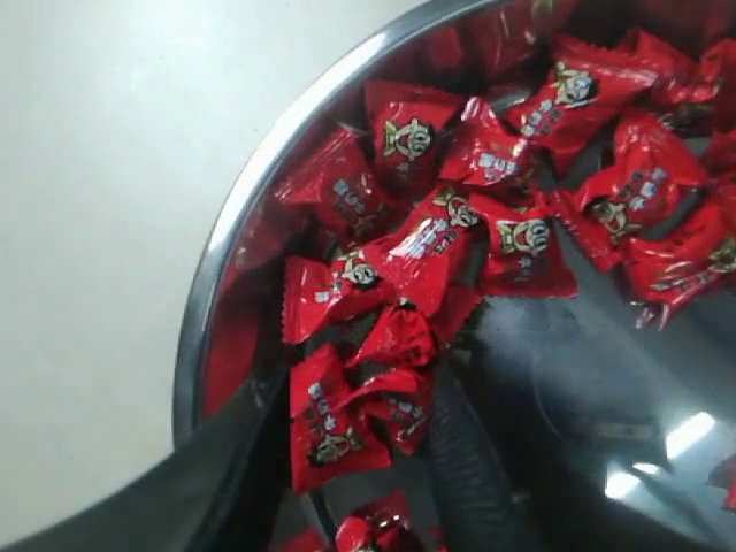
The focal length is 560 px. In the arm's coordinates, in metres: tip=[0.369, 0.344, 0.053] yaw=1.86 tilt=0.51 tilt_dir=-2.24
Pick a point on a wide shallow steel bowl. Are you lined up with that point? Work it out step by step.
Wide shallow steel bowl: pixel (232, 217)
Where the gripper would land: (409, 371)
Gap right in the image ≈ -0.051 m
Gap up in the image ≈ 0.043 m
Image right, in the arm's axes = (cos(yaw), sin(yaw)) = (cos(1.86), sin(1.86)) = (-0.285, 0.958)
Image up, in the arm's axes = (-sin(yaw), cos(yaw)) = (-0.958, -0.285)
Move = gap right × image right + gap up × image up = -0.051 × (-0.285, 0.958) + 0.043 × (-0.958, -0.285) = (-0.027, -0.061) m
Goal = tip + move = (0.369, 0.344) + (-0.027, -0.061) = (0.342, 0.283) m
Distance to move = √((-0.027)² + (-0.061)²) = 0.067 m
Lined up (within 0.02 m)? 0.067 ≥ 0.02, so no
